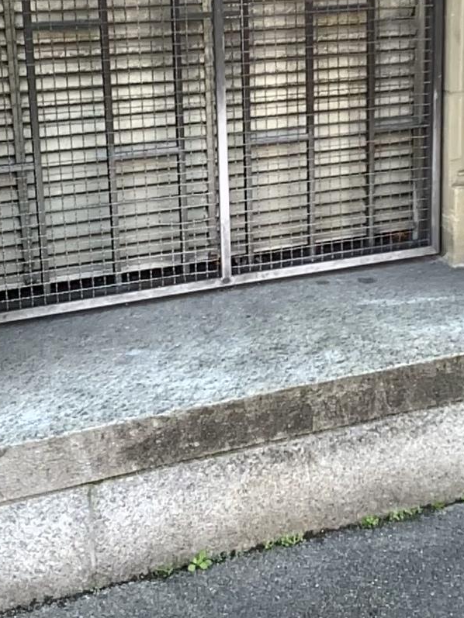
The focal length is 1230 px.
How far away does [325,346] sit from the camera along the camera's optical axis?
10.2ft

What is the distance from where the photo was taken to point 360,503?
10.0ft

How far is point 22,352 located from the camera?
3163mm

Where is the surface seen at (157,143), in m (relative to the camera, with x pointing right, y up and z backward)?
(-0.21, 0.46, -3.40)

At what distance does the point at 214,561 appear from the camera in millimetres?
3012

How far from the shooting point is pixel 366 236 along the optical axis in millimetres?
3735

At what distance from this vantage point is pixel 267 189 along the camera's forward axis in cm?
358

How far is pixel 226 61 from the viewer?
3.40 meters

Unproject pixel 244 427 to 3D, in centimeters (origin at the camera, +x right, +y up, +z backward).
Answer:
(3, -27, -292)

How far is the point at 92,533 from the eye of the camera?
285 cm

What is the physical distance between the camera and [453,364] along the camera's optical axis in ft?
10.1
